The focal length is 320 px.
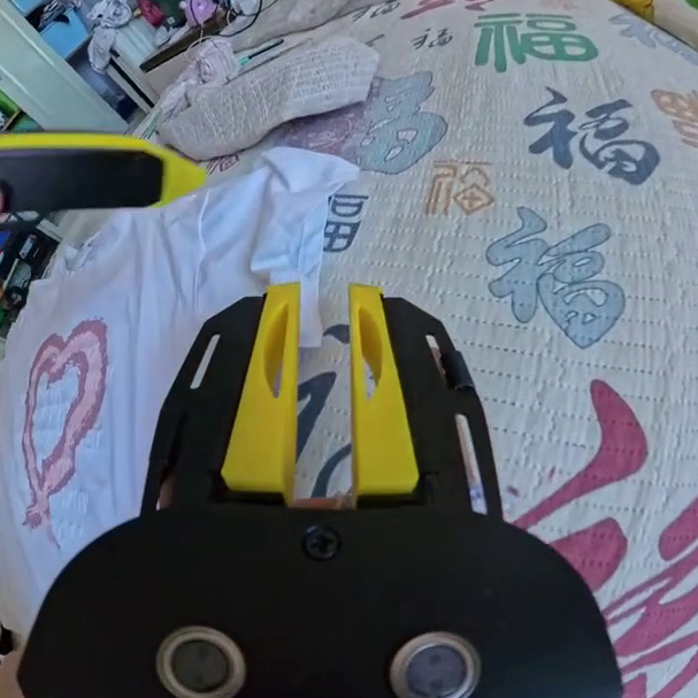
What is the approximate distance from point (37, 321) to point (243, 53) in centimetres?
70.1

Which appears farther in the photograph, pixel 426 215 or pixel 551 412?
pixel 426 215

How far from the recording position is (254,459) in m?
0.066

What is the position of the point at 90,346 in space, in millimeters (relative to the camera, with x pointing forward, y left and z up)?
(309, 307, -9)

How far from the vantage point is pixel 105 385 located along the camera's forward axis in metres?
0.276

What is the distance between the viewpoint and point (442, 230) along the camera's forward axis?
0.201 m

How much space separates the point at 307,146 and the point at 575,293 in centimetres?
27.8

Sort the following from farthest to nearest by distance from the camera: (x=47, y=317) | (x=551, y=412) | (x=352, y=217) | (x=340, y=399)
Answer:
(x=47, y=317) > (x=352, y=217) > (x=340, y=399) > (x=551, y=412)

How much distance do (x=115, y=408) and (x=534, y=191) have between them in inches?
15.67

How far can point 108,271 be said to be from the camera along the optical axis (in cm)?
34.1

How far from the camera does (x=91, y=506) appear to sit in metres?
0.229

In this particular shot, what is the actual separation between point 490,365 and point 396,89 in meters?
0.305

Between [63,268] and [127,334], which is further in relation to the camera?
[63,268]

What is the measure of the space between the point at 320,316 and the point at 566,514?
18.5 centimetres

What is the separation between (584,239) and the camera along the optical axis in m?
0.165

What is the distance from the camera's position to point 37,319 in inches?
16.43

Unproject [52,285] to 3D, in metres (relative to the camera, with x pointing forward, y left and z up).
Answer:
(0.429, 0.546, 0.094)

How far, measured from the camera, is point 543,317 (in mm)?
163

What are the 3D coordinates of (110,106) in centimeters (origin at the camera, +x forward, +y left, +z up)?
(138.4, 162.3, 158.8)

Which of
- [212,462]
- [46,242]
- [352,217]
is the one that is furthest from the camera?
[46,242]

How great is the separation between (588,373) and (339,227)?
193 mm

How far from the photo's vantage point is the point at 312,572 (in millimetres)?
47

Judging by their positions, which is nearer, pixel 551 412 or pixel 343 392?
pixel 551 412
